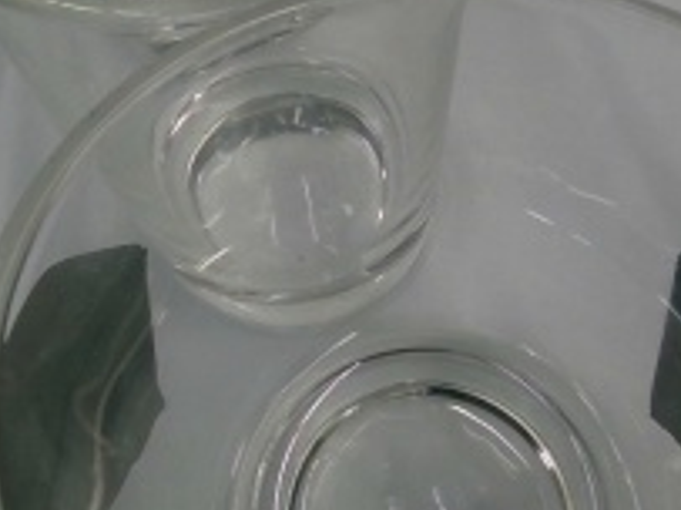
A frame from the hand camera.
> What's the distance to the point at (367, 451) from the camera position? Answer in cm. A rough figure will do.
Roughly 11 cm from the viewpoint.
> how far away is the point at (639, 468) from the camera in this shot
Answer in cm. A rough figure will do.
11 cm.
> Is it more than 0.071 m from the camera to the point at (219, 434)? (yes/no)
Yes
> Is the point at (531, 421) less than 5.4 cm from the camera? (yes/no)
No
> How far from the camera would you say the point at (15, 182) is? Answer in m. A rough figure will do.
0.18 m from the camera.
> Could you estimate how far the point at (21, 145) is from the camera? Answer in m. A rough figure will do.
Looks like 0.18 m.
